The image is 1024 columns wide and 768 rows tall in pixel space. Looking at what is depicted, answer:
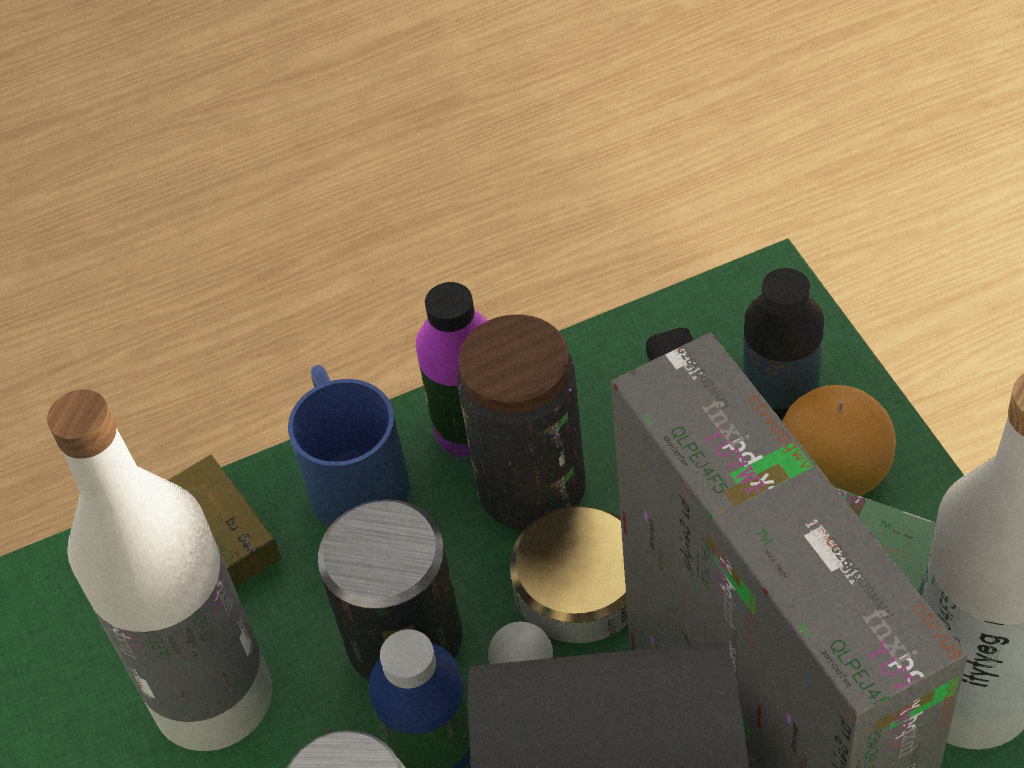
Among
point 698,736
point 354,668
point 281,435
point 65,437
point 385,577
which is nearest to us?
point 698,736

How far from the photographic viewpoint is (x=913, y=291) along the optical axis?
2056 millimetres

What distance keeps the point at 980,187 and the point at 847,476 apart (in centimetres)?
112.1

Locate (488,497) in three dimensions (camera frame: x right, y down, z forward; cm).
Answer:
(-1.5, 7.3, 115.4)

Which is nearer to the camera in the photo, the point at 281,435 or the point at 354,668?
the point at 354,668

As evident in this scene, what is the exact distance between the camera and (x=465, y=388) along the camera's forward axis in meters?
1.08

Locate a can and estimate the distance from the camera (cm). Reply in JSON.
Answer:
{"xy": [571, 574], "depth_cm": 110.8}

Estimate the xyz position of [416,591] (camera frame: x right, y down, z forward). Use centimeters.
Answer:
(-5.5, 11.9, 102.6)

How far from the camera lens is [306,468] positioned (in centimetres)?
113.6

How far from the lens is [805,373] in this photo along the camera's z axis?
1.17 metres

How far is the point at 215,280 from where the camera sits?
2.16 metres

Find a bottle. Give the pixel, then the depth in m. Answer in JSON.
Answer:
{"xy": [783, 340], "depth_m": 1.140}

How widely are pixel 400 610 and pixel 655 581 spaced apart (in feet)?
0.50

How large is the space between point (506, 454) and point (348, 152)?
48.69 inches

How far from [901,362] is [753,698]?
114.9cm

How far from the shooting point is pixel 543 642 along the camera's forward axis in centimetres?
108.3

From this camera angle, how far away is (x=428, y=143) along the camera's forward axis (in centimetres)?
226.7

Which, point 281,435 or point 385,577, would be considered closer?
point 385,577

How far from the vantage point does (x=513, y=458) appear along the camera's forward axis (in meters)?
1.10
